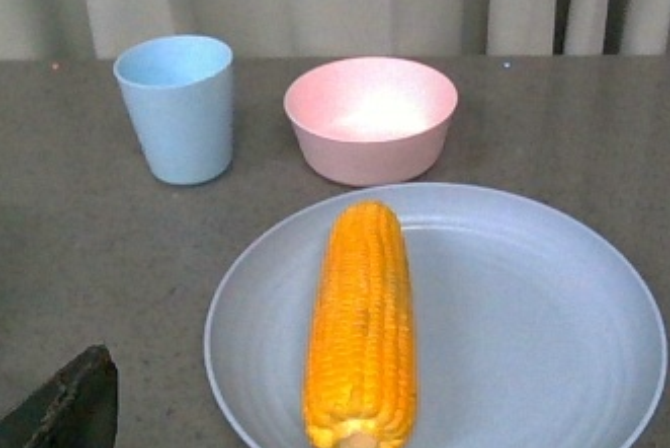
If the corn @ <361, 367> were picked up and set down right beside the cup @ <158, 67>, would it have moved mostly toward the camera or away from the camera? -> away from the camera
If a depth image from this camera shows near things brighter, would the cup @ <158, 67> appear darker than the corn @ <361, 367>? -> yes
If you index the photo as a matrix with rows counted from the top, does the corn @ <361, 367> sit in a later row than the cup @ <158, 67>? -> yes
